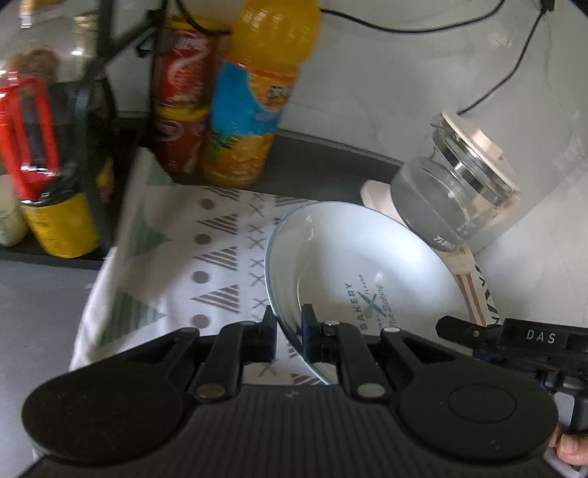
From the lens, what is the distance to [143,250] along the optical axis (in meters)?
0.26

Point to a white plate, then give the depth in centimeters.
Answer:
(353, 265), 21.7 centimeters

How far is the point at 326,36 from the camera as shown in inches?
10.29

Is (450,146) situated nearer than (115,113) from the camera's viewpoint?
No

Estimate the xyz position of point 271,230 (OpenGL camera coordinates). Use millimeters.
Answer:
(-25, 20, -336)

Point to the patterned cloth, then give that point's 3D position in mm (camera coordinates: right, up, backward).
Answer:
(165, 265), at (-130, -19, -264)

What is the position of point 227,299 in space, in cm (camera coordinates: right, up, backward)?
(-6.4, -5.3, -26.8)

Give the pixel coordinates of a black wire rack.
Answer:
(82, 122)

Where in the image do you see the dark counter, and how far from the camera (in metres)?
(327, 162), 0.415 metres

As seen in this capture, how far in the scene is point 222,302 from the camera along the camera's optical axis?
265 millimetres

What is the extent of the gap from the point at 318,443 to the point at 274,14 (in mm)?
275

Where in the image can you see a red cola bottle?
(180, 99)

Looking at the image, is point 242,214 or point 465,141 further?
point 242,214

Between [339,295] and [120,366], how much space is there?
0.521 feet

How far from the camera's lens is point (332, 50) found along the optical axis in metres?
0.28

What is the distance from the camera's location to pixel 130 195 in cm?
22.4

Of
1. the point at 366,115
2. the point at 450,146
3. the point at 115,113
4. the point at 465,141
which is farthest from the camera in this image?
the point at 366,115

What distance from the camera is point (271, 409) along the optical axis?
0.05m

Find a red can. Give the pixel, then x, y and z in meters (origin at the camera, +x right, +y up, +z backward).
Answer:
[185,70], at (-0.107, 0.179, -0.222)

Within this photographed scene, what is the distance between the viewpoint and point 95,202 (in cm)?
15.7

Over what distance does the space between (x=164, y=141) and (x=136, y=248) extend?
0.13m

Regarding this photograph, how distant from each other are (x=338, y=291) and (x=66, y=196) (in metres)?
0.22

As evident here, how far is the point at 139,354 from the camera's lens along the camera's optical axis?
72 mm
